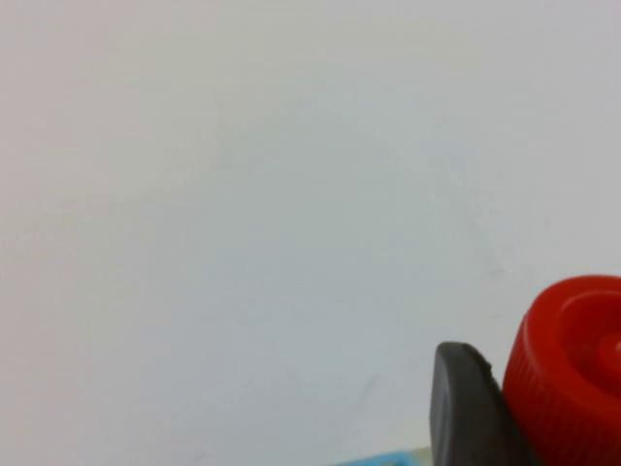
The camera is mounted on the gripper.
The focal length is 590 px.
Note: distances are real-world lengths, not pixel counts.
Q: distance between the point at (259, 292) and the point at (283, 323)? A rough figure will do.
39 millimeters
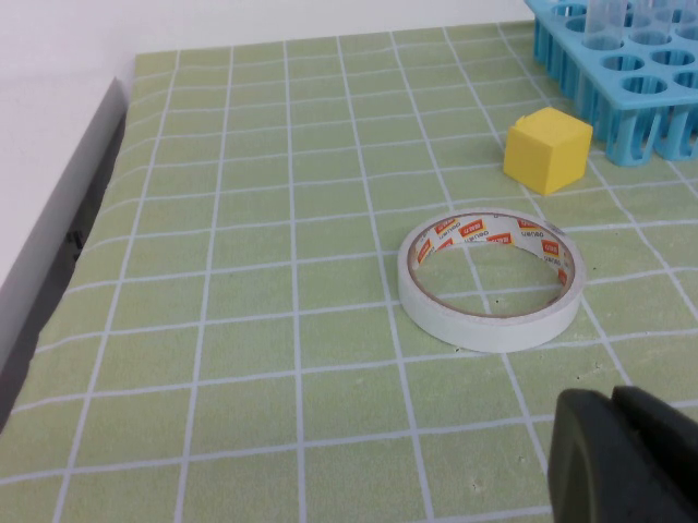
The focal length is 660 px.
Q: distance between the point at (106, 222) and the point at (516, 39)? A rough figure will do.
397 millimeters
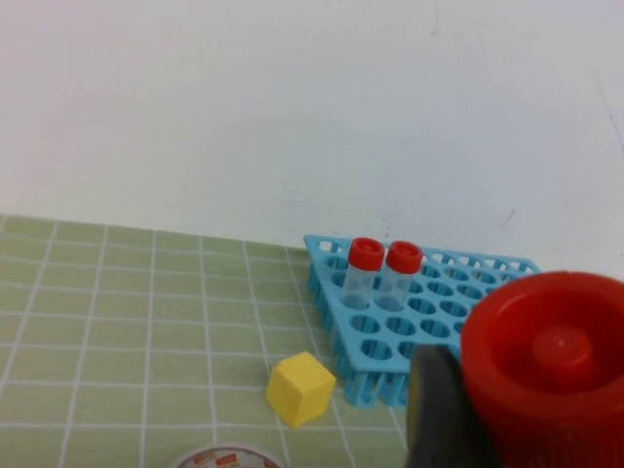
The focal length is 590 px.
Q: distance between the point at (238, 307) and the point at (83, 177)? A rough figure will do.
220 millimeters
